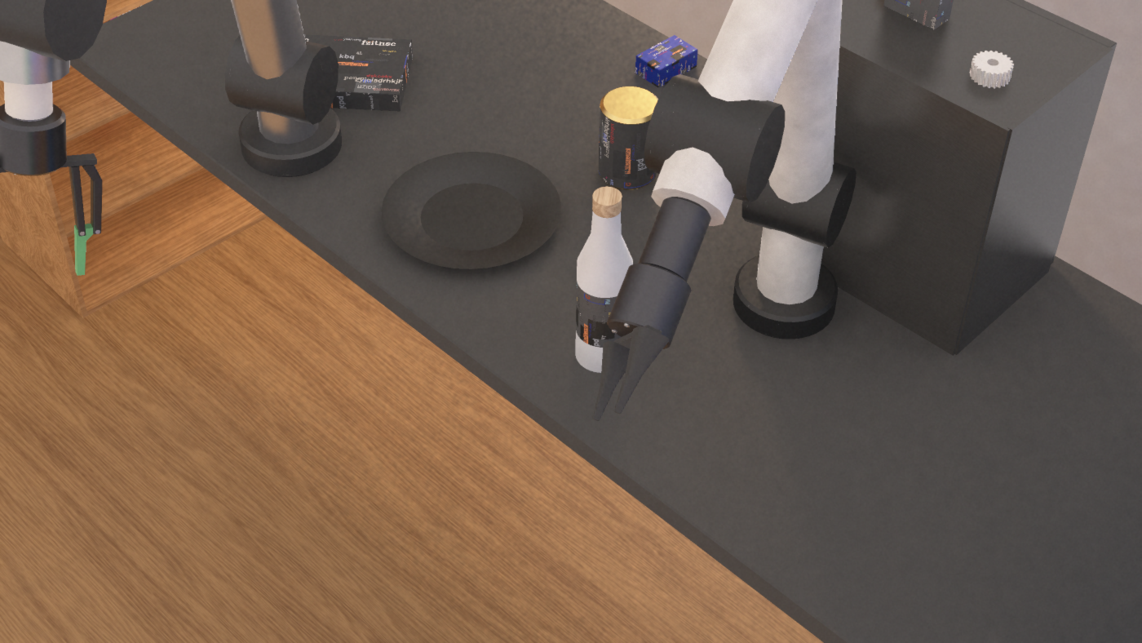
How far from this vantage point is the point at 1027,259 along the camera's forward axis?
1.875 m

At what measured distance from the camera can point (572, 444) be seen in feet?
5.846

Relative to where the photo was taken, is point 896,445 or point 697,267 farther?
point 697,267

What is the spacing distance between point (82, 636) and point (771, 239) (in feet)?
4.261

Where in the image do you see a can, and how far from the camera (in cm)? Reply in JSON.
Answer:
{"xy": [625, 137], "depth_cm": 199.6}

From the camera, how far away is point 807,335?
1869 millimetres

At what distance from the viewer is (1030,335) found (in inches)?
74.05

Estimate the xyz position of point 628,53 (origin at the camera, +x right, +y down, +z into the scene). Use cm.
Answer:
(7.9, -36.8, 226.6)

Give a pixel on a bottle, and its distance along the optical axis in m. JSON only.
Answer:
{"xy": [599, 277], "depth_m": 1.734}

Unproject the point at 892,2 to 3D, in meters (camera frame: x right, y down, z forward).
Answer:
(0.347, -0.343, 1.776)

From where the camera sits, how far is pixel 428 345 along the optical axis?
293.2 centimetres

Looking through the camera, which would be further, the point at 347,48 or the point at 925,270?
the point at 347,48

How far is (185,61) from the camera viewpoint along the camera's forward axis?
88.27 inches

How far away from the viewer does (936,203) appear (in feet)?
5.753

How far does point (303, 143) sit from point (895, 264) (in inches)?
29.44

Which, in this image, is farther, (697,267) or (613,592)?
(613,592)

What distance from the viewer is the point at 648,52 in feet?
7.272

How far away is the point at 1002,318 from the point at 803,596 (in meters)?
0.476

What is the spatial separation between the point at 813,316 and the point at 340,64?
0.750 meters
